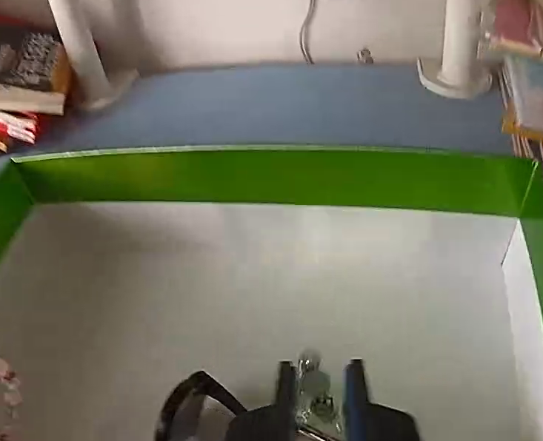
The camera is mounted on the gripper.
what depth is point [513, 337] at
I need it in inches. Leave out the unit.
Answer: 7.3
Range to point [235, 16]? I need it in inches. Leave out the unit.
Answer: 16.5
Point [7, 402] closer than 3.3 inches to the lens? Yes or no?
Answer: No.
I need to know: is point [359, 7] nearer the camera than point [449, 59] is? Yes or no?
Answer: No.
